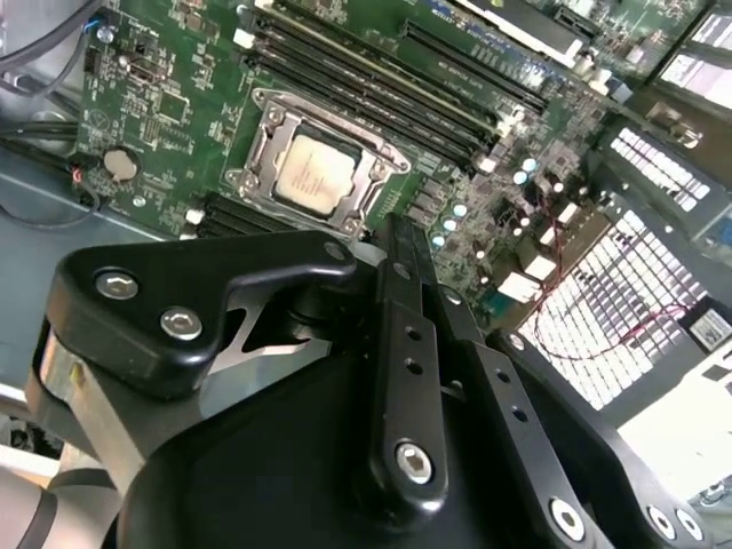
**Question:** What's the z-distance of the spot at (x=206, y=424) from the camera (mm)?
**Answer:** 64 millimeters or so.

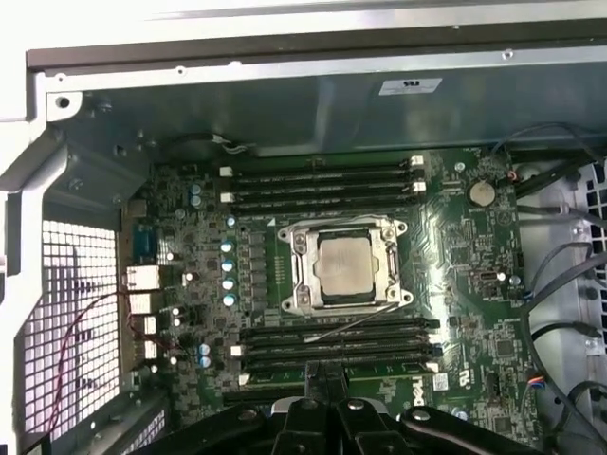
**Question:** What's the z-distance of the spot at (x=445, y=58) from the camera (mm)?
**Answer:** 156 millimeters or so.

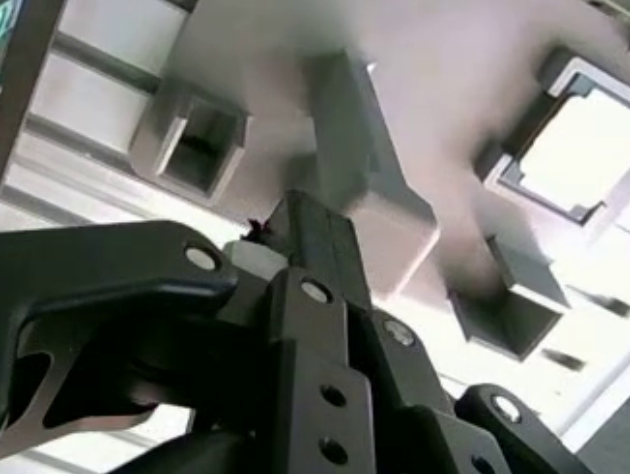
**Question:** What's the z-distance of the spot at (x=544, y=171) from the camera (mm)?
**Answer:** 344 millimeters or so.

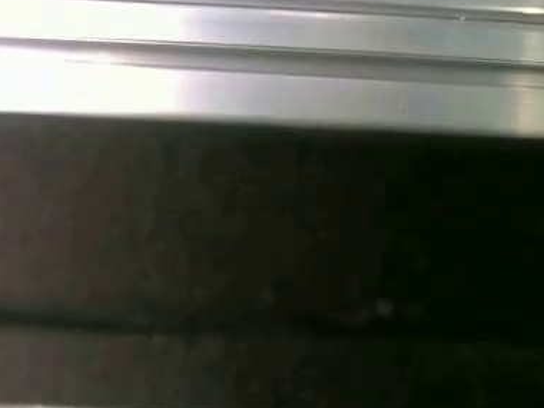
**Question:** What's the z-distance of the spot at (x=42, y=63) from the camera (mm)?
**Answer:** 198 millimeters or so.

